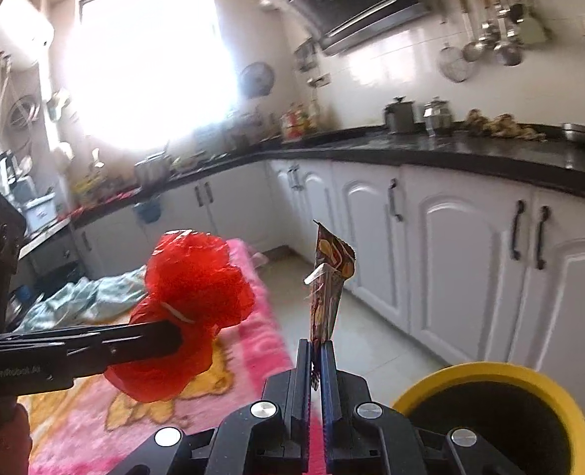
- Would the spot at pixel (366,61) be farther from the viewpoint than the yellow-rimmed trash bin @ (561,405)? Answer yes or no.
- Yes.
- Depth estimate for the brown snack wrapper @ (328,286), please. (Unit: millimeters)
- 134 mm.
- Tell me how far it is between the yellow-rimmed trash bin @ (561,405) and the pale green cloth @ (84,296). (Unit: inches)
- 38.9 in.
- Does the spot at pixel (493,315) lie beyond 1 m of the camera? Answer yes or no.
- No.
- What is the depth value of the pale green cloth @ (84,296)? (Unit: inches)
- 26.0 in.
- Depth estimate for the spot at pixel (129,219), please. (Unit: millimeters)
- 1658 mm.
